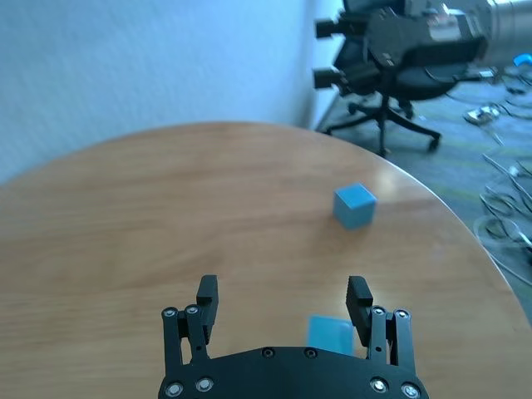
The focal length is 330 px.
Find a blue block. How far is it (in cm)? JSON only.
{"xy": [355, 204], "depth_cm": 31.0}
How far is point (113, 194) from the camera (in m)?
0.396
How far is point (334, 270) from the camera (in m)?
0.291
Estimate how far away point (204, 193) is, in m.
0.386
